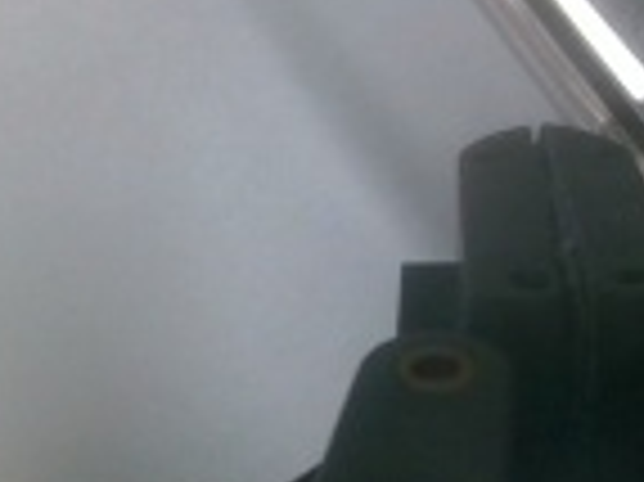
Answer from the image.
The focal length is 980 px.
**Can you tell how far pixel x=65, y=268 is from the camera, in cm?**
20.9

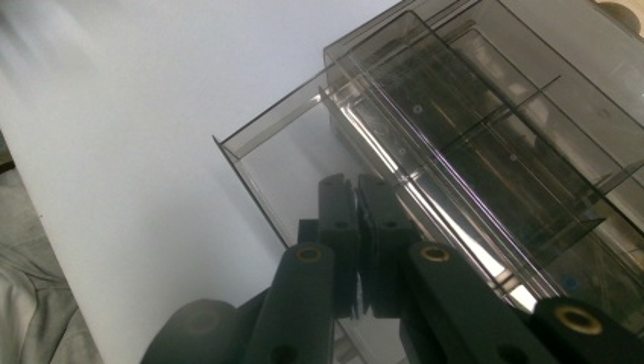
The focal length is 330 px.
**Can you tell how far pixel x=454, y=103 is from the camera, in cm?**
17.1

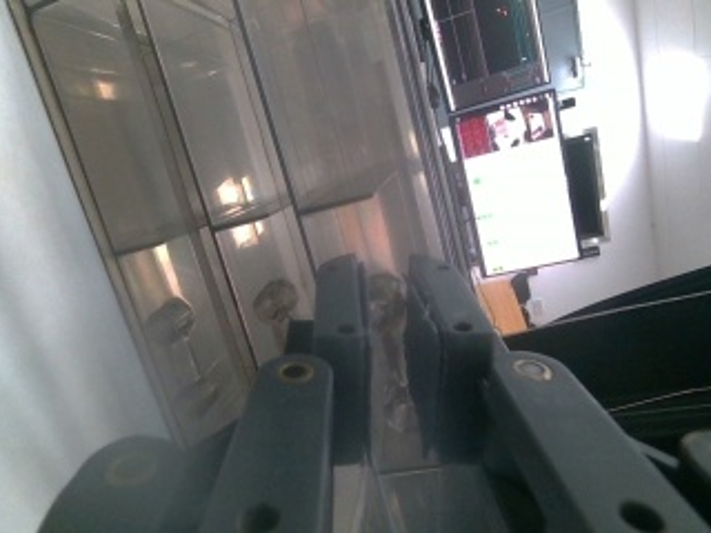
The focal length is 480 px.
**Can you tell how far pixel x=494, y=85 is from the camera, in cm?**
170.8

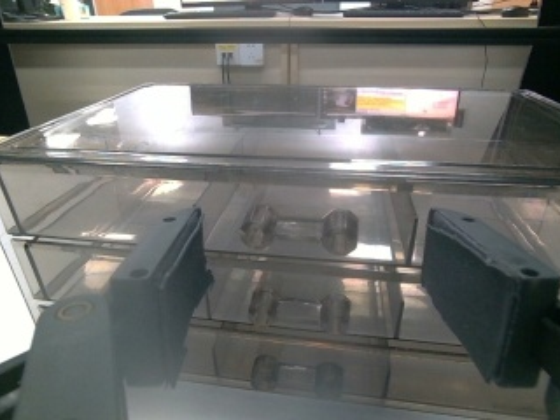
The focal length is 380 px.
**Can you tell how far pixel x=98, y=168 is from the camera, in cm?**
12.3

